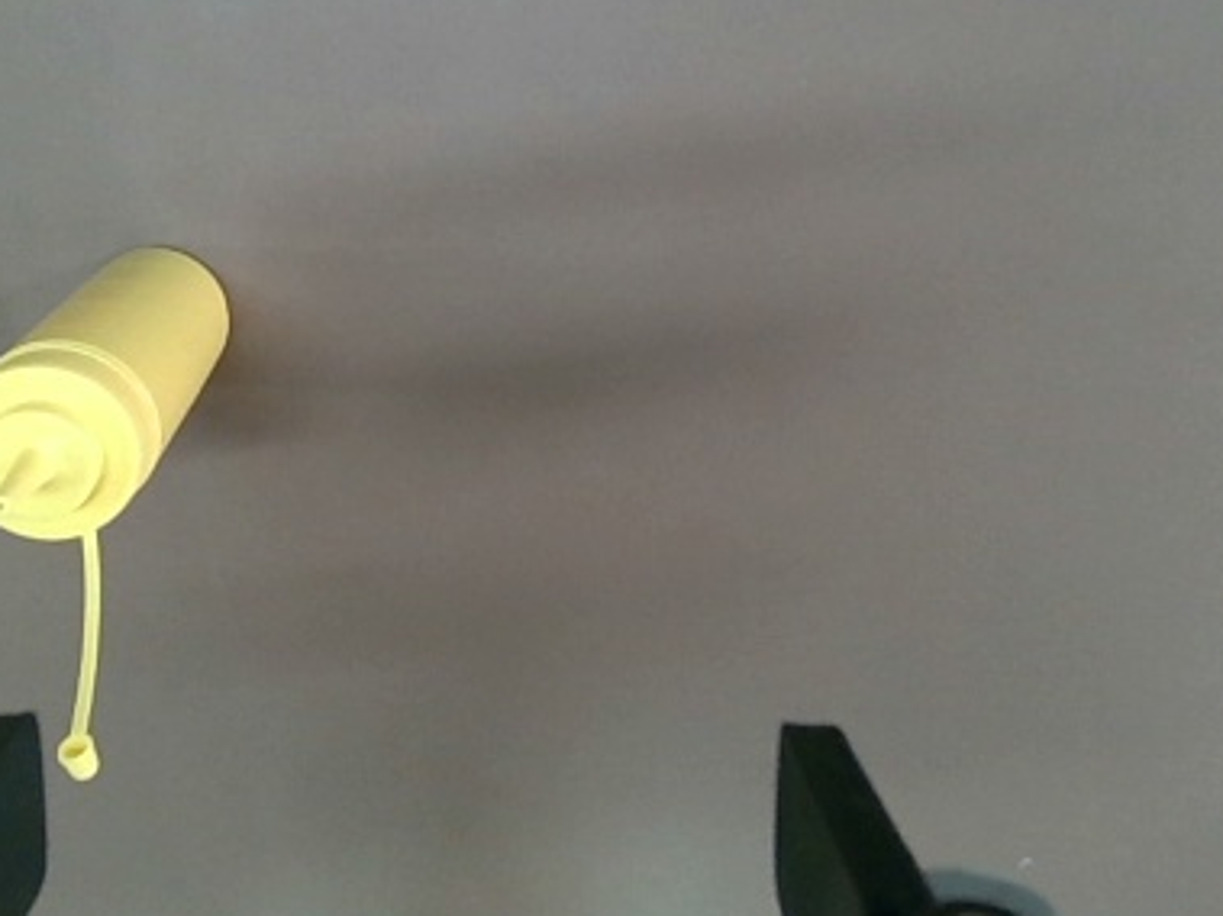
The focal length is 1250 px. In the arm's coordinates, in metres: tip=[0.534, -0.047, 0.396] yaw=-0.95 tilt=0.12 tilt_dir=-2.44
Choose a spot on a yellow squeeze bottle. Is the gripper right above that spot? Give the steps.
Yellow squeeze bottle: at (62, 433)
Where the gripper would land: (461, 219)
Error right in the picture ~ -0.125 m
Error up in the picture ~ -0.037 m
Picture right, in the arm's axes = (cos(yaw), sin(yaw)) = (cos(-0.95), sin(-0.95)) = (0.582, -0.813)
Picture up, in the arm's axes = (-sin(yaw), cos(yaw)) = (0.813, 0.582)
Move = error right * picture right + error up * picture up = -0.125 * (0.582, -0.813) + (-0.037) * (0.813, 0.582) = (-0.103, 0.080) m
Target = tip + move = (0.534, -0.047) + (-0.103, 0.080) = (0.431, 0.033) m
Length of the move = sqrt((-0.103)**2 + 0.080**2) = 0.130 m
Lined up (within 0.02 m)? 0.130 >= 0.02, so no
